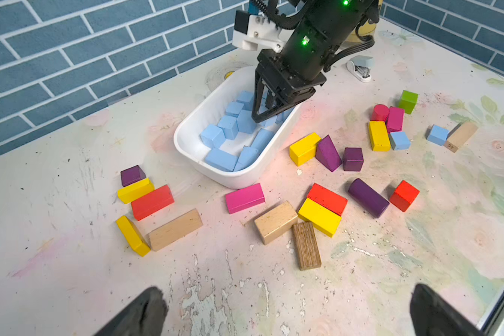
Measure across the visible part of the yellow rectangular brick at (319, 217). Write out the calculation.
Actual size ~ 6.0 cm
Opposite edges: (301, 206), (337, 228)
Size in pixels = sqrt((337 - 301)**2 + (228 - 206)**2) = 42 px
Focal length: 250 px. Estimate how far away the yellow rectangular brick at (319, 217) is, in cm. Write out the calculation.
Distance from the camera = focal length * actual size / size in pixels = 250 * 6.0 / 42 = 35.7 cm
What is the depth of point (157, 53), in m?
0.587
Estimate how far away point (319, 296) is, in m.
0.331
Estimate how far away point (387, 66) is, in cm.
61.2
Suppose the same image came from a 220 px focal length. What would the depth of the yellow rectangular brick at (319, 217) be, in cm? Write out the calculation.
Distance from the camera = focal length * actual size / size in pixels = 220 * 6.0 / 42 = 31.4 cm
